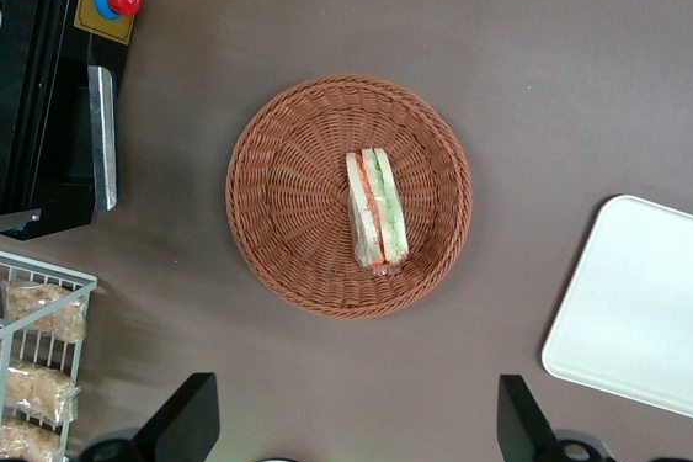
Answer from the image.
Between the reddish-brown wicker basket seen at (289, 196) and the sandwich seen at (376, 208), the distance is 14.3 cm.
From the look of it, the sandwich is 52.8 cm from the camera.
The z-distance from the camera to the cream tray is 64.0 cm.
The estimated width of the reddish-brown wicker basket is 29.5 cm.
